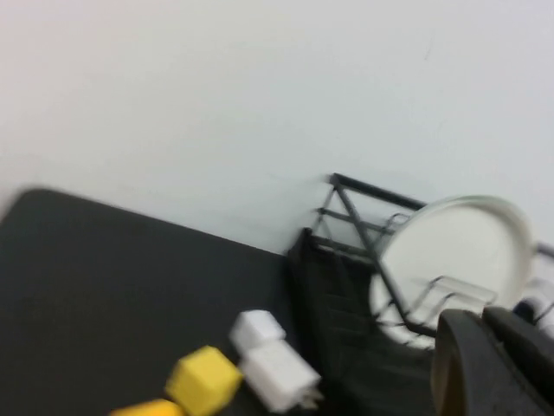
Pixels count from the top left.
Of the point at [404, 382] and the point at [463, 308], which sits deeper in the scene?

The point at [463, 308].

Of the point at [19, 74] and the rack at [333, 286], which sits deeper in the scene?

The rack at [333, 286].

Between the point at [387, 32] and the point at [430, 167], which is at greater depth?

The point at [430, 167].

